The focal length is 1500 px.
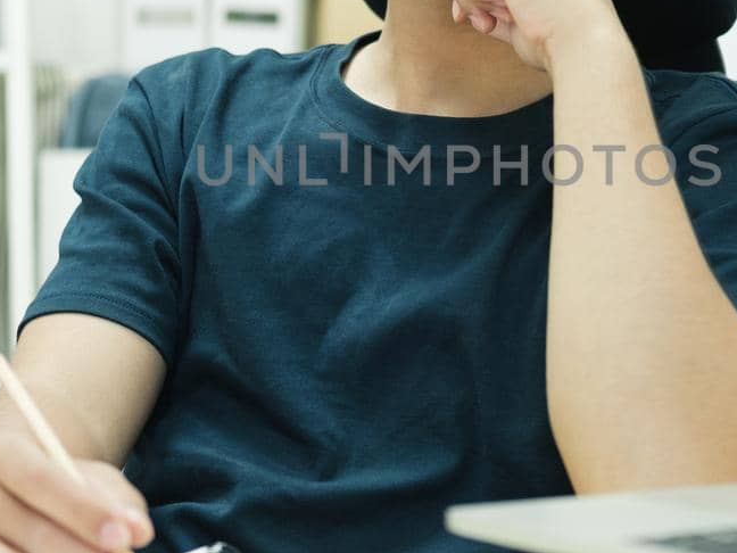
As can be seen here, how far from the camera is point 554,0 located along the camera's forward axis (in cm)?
90

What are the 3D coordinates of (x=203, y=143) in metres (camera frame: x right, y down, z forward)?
(-0.12, -0.10, 1.10)

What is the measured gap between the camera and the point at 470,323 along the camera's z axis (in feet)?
3.25

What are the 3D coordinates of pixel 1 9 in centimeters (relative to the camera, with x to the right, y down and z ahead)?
(-49, -36, 201)

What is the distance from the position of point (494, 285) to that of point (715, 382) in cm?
24

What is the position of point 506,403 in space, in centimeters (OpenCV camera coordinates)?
(9, 8, 99)

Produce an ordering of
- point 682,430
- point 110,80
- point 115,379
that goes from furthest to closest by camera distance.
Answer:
point 110,80 > point 115,379 > point 682,430

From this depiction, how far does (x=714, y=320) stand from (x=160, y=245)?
1.38 feet

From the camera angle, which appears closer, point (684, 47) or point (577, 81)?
point (577, 81)

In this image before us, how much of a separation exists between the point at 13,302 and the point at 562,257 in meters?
1.33

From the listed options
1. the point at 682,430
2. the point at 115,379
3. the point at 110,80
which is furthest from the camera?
the point at 110,80

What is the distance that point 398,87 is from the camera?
3.68 ft

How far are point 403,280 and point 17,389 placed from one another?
0.35 meters

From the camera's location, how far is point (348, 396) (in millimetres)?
999

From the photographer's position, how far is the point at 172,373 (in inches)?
41.8

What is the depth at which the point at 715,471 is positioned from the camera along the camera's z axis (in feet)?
2.57

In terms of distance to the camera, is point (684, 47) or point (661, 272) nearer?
point (661, 272)

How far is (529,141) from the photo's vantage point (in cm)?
105

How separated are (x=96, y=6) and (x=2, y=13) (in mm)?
470

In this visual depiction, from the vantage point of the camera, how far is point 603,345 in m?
0.80

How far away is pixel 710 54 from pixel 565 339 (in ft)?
1.29

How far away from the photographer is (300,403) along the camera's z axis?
100cm

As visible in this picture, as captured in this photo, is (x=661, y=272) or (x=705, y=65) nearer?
(x=661, y=272)
